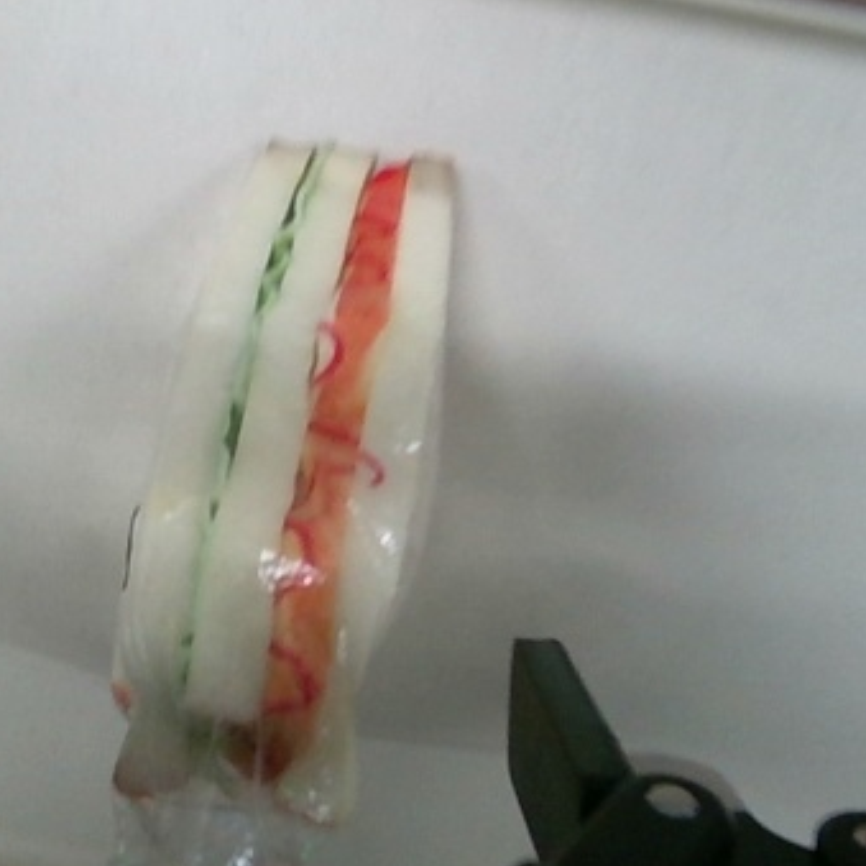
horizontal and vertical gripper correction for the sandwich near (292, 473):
right: 1.1 cm, up: 2.4 cm
